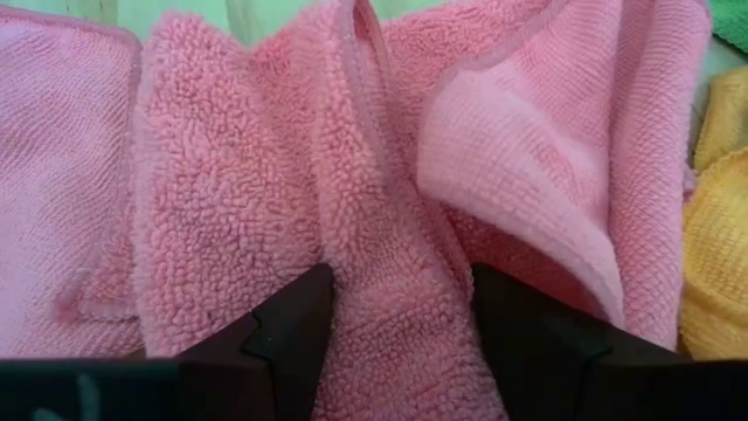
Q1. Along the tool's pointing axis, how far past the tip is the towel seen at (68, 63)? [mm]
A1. 58

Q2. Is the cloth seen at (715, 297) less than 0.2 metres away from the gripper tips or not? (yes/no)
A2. Yes

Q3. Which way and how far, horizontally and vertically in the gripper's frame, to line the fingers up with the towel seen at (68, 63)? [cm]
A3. 12.5 left / 5.8 up

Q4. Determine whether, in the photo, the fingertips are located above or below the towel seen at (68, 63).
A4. Below

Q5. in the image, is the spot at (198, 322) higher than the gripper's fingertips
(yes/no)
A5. No

